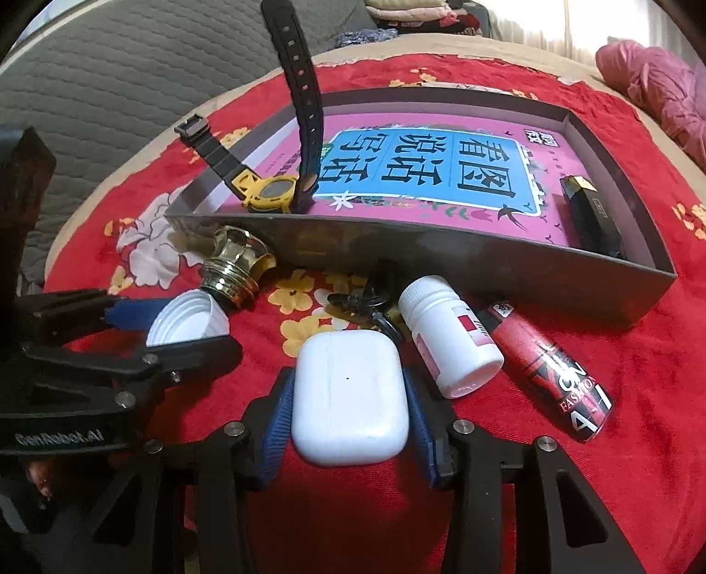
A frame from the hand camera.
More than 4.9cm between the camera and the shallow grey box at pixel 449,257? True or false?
True.
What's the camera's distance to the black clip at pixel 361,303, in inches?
Approx. 5.1in.
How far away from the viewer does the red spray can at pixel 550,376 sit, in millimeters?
Approx. 91mm.
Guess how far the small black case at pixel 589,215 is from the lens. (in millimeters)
Approx. 107mm.
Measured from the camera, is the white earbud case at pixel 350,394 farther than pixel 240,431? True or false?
True.
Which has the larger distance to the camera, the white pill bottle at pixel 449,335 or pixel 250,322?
Pixel 250,322.
